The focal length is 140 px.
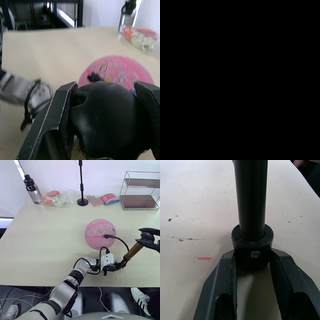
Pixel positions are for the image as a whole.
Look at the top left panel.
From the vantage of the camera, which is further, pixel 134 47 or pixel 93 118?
pixel 134 47

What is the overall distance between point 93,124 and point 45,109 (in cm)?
2.3

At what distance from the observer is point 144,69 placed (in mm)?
263

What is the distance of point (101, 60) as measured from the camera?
281 mm

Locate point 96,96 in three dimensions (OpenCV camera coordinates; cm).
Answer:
(0.9, 0.9, 7.3)

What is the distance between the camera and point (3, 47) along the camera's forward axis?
0.621 meters

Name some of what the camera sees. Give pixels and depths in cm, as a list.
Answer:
- black T-handle (108, 117): 6.5 cm

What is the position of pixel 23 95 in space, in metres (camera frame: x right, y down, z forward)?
(-0.118, 0.032, 0.305)

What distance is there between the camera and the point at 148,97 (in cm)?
7.1

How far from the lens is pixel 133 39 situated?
66.4cm

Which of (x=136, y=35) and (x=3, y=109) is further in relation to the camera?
(x=136, y=35)

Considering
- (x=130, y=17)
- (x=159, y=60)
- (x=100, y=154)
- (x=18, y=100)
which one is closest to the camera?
(x=100, y=154)

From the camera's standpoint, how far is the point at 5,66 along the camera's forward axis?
1.697 feet

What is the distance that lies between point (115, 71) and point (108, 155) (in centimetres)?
19.7

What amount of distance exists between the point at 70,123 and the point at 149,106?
0.042 m

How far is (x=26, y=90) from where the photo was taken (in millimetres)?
309

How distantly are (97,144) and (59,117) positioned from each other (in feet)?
0.068

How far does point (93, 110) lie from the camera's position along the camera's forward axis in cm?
6.8
